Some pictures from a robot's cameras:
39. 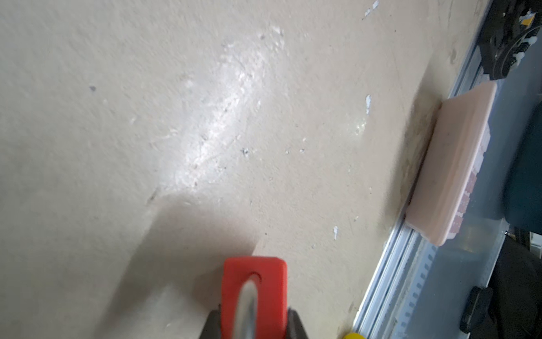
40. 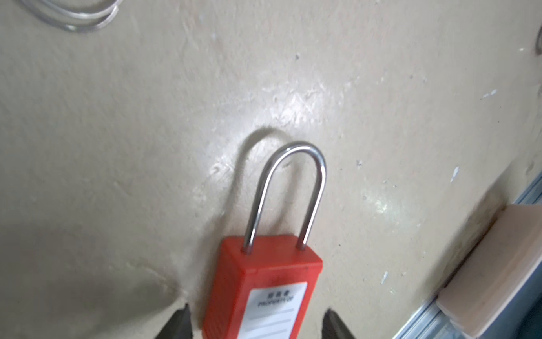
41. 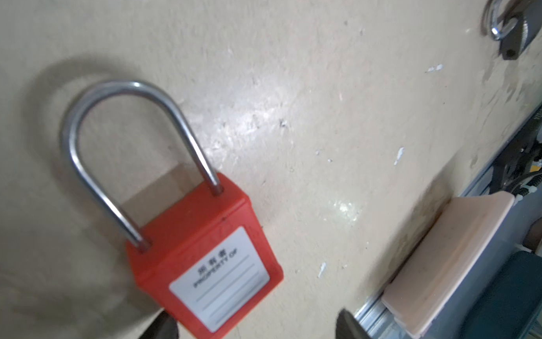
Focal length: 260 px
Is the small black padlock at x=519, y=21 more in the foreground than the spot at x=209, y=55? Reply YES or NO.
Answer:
NO
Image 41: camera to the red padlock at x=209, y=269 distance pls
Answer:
8 centimeters
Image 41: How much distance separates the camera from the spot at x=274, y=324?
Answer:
15 centimeters
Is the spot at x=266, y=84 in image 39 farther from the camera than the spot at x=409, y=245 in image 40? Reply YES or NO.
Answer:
NO
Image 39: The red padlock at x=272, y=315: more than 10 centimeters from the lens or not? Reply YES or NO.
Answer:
NO
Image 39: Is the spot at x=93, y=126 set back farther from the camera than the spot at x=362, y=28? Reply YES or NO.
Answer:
NO
